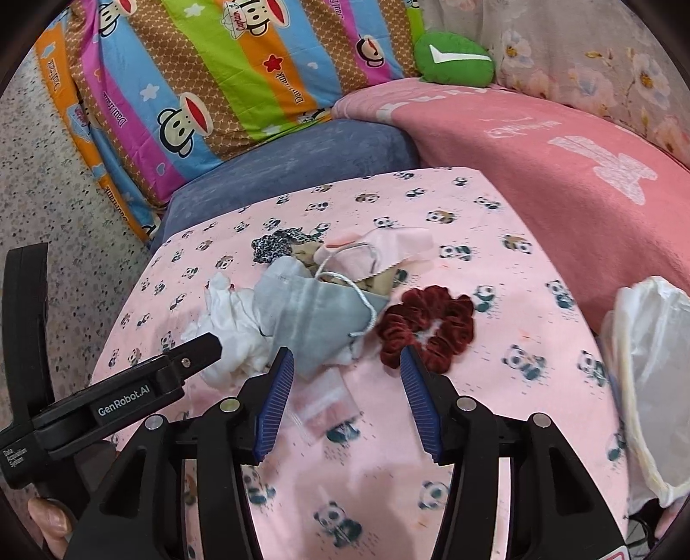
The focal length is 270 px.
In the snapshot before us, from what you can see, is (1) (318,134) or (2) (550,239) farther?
(1) (318,134)

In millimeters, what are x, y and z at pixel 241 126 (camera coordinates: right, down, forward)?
(-357, -557, 732)

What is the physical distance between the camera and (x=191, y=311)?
0.30 meters

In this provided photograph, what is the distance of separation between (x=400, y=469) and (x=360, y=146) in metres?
0.68

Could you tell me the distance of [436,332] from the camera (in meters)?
0.18

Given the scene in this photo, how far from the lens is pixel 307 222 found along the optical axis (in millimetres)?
361

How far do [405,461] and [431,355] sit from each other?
77 mm

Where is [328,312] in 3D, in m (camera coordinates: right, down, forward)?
(-0.013, 0.016, 0.184)

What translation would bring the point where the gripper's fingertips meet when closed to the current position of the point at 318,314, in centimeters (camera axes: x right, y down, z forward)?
(-2.0, -1.9, 5.5)

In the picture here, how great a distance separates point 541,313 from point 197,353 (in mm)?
263

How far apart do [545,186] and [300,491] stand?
48.8 centimetres

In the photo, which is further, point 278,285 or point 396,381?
point 278,285

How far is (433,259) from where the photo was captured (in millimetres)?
263

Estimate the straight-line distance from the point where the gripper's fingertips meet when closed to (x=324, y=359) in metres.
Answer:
0.06

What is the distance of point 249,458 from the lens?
0.207ft

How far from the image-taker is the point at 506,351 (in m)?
0.18

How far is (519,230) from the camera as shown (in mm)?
261

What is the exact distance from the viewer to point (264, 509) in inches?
5.50

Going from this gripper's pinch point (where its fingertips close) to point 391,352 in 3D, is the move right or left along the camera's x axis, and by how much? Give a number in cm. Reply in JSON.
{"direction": "right", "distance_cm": 3.0}

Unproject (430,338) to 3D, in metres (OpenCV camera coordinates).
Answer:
(0.060, 0.035, 0.183)

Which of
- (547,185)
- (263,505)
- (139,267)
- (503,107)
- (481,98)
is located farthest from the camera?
(139,267)

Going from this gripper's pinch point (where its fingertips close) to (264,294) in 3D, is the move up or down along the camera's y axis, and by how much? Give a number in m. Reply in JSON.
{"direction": "up", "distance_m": 0.032}

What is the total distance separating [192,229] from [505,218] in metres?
0.57

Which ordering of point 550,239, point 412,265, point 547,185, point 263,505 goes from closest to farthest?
point 263,505, point 412,265, point 547,185, point 550,239

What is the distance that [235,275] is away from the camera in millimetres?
327

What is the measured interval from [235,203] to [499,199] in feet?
1.72

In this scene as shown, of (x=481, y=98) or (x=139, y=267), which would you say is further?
(x=139, y=267)
